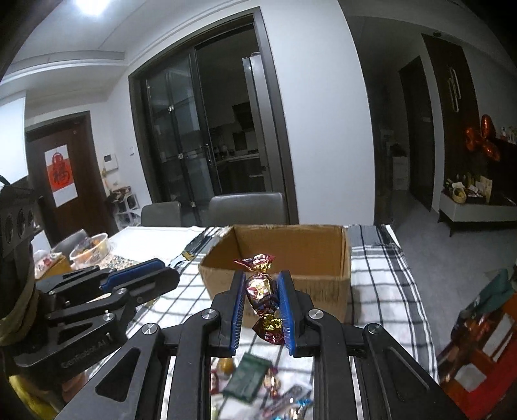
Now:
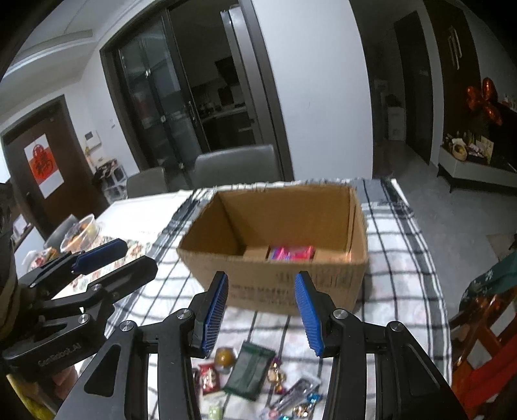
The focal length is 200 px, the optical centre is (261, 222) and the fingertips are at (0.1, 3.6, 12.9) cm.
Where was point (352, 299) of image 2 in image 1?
[340, 314]
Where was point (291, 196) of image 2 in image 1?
[294, 234]
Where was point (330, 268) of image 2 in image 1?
[320, 283]
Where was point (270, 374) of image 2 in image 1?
[266, 381]
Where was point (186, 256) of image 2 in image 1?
[206, 272]
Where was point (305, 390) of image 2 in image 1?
[297, 395]
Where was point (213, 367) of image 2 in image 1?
[215, 372]
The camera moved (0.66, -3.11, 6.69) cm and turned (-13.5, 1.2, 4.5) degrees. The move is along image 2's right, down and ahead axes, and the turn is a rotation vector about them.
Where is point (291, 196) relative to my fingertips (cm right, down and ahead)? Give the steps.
Same point in image 1: (294, 234)
Lens distortion: small
With the camera's turn undone = (294, 234) rotated by (13.5, -1.2, -4.5) degrees = (289, 184)
Shift in y = 184 - 196 = -12 px
Pixels from centre = 184 - 222 = -38 px
Depth = (focal length * move down - pixels from centre * move ahead) / shift = (200 * (-3.11) - (-38) * 6.69) / (-12) = (-622 - (-254.22)) / (-12) = -367.78 / (-12) = 30.6 cm
Right of the camera = (x - centre x) * depth / focal length = (291 - 261) * 30.6 / 200 = 4.6 cm
Down from the camera = (y - centre y) * depth / focal length = (196 - 222) * 30.6 / 200 = -4.0 cm
Offset = (right, down, depth) - fingertips = (4.6, -4.0, 30.6) - (0.1, 3.6, 12.9) = (4.5, -7.6, 17.7) cm
Is that point where the fingertips would close? no
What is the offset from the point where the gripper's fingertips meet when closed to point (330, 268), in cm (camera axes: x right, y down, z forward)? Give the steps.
Same point in image 1: (320, 283)
Lens distortion: small
With the camera's turn undone = (320, 283) rotated by (13.5, -1.2, -4.5) degrees = (316, 230)
Shift in y = 230 - 268 = -38 px
Pixels from centre = 230 - 222 = 8 px
Depth = (focal length * move down - pixels from centre * move ahead) / shift = (200 * (-3.11) - 8 * 6.69) / (-38) = (-622 - 53.52) / (-38) = -675.52 / (-38) = 17.8 cm
Right of the camera ≈ 6.5 cm
Down from the camera ≈ 4.4 cm
Offset = (right, down, depth) - fingertips = (6.5, 4.4, 17.8) - (0.1, 3.6, 12.9) = (6.4, 0.8, 4.9) cm
Is that point where the fingertips would close? no
